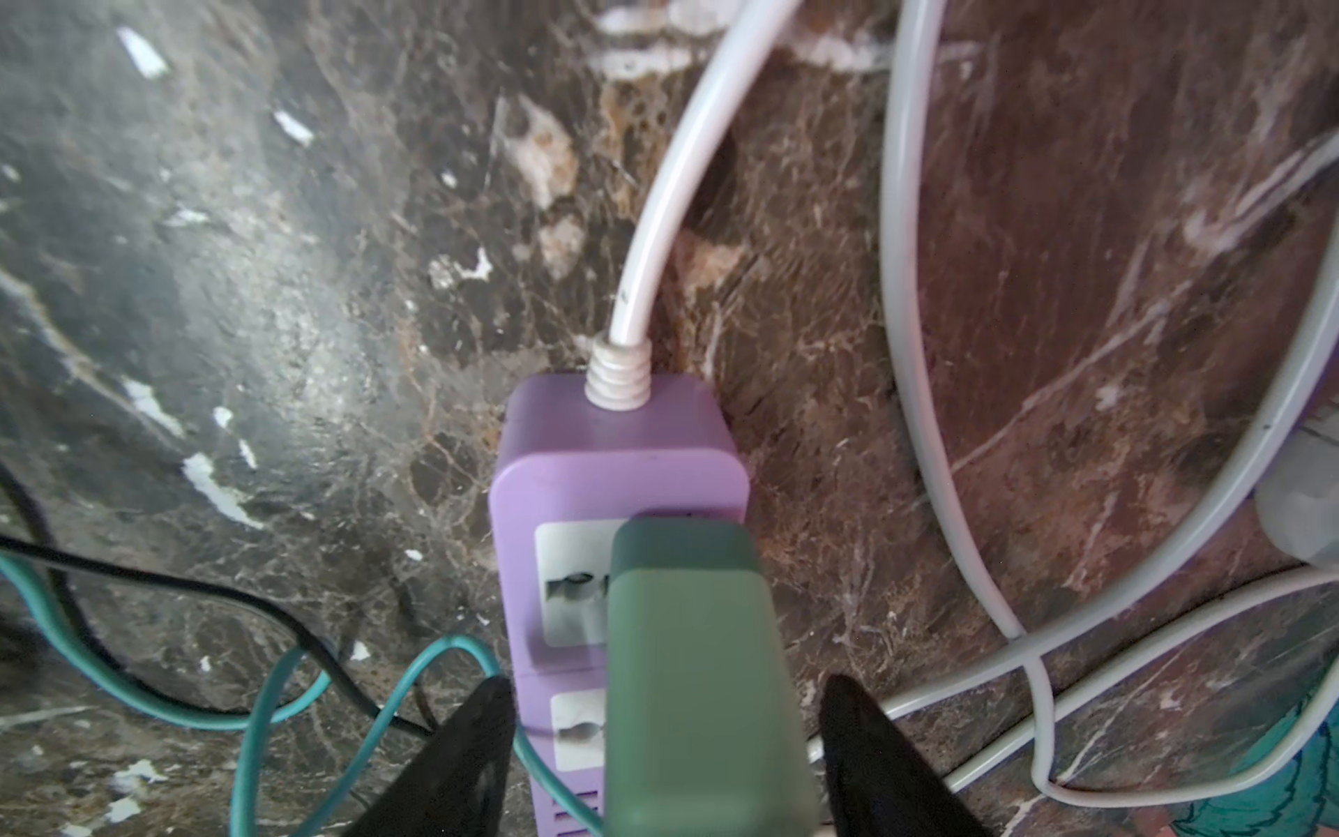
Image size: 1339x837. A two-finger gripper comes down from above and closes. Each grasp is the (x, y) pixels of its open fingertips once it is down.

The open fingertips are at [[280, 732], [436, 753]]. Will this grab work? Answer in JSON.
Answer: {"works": false, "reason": "misses"}

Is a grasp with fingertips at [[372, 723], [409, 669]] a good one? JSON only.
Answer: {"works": false, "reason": "slips"}

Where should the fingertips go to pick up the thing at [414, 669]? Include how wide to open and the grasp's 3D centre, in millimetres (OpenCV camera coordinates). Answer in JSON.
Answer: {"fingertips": [[330, 674], [448, 714]], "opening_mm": 38, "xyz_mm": [-85, 77, 147]}

